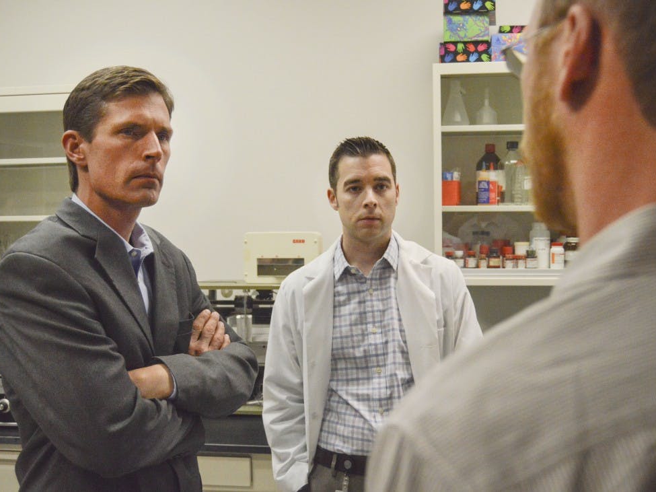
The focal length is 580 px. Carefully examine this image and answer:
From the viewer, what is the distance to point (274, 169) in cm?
313

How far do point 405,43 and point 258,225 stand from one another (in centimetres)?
123

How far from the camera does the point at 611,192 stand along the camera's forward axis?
0.43 metres

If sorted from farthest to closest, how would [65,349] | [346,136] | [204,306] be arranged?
[346,136], [204,306], [65,349]

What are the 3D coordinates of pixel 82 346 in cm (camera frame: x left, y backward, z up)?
(48, -114, -20)

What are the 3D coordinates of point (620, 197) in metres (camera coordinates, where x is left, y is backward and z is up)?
(-0.22, -0.43, 0.04)

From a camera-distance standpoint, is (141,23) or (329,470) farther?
(141,23)

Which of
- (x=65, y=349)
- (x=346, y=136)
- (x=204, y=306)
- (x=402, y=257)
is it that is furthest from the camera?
(x=346, y=136)

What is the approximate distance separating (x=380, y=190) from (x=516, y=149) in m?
1.02

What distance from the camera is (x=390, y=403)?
1806mm

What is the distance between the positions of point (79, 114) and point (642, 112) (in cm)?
125

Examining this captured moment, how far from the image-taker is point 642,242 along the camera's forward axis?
14.7 inches

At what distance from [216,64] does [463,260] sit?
1684 millimetres

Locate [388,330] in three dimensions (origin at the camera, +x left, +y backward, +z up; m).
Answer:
(-0.20, -1.91, -0.28)

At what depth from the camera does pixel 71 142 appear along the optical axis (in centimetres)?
134

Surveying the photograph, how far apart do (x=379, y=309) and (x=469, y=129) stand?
1166 millimetres

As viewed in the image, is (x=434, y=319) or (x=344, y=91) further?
(x=344, y=91)

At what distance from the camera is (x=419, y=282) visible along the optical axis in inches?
77.1

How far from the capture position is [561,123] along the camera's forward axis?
478 millimetres

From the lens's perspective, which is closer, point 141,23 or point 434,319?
point 434,319

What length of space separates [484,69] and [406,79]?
0.52m

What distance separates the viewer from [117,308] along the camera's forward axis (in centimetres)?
123

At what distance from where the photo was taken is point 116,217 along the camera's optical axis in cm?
135
